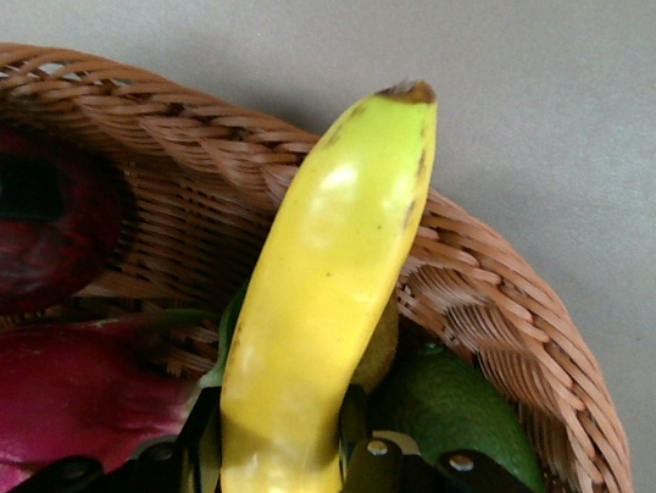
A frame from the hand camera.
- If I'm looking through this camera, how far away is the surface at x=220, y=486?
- 0.154 m.
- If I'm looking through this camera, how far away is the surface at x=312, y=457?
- 0.136 m.
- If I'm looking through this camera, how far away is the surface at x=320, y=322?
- 0.123 m.
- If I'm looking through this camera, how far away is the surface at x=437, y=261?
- 0.150 m.
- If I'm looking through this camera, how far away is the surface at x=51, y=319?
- 0.226 m.
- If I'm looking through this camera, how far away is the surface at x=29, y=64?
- 0.163 m.
